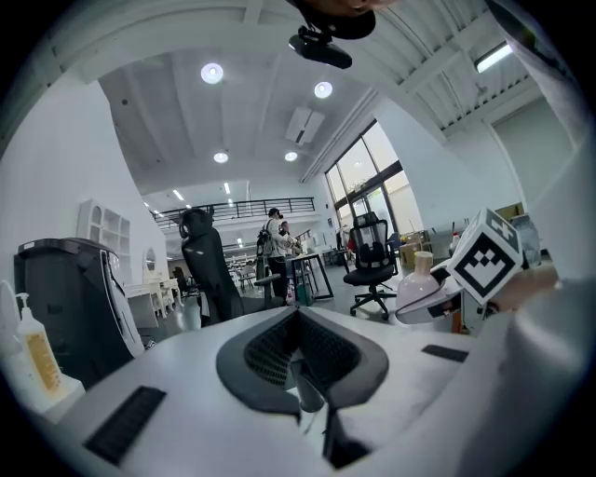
> 2 m: is the spot at pixel (x=391, y=156) farther than that from the camera?
Yes.
> What's farther from the viewpoint: the spot at pixel (x=369, y=170) or the spot at pixel (x=398, y=225)?
The spot at pixel (x=369, y=170).
> Say how far the spot at pixel (x=369, y=170) is from the spot at pixel (x=218, y=320).
5.61 m.
> What depth would a depth sensor at the camera report for the spot at pixel (x=207, y=224)?
0.74 m.
> Depth reading at the spot at pixel (x=218, y=320)?
0.71 m.
> If you stretched a string from the spot at pixel (x=398, y=225) straight to the spot at pixel (x=376, y=162), how long would it be?
2.27 m.
> camera to the spot at pixel (x=376, y=162) distance pls
4.12 m.
